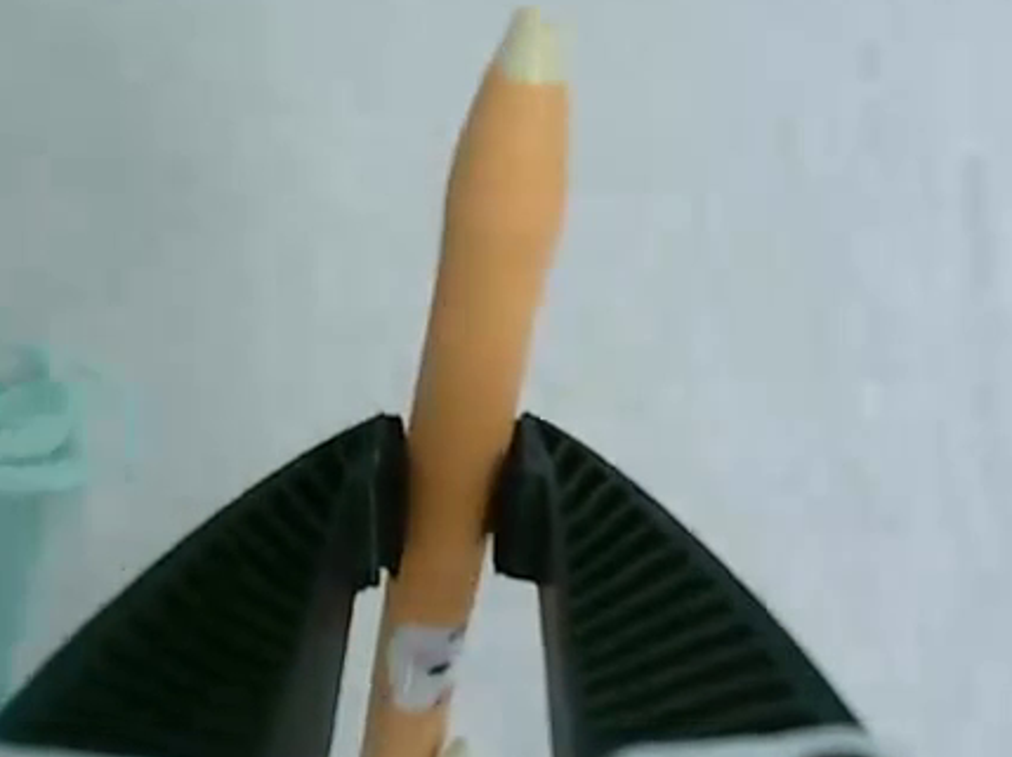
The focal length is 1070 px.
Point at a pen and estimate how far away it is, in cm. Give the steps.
Location: (477, 310)
Edges: (408, 435), (506, 451)
Span in pixels = √((506 − 408)² + (451 − 435)²) = 99 px
Real span ≈ 1.2 cm
Distance = focal length × real span ÷ span in pixels = 1070 × 1.2 ÷ 99 = 13.0 cm
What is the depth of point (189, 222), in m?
0.256
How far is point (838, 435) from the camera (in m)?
0.239
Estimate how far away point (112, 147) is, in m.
0.255
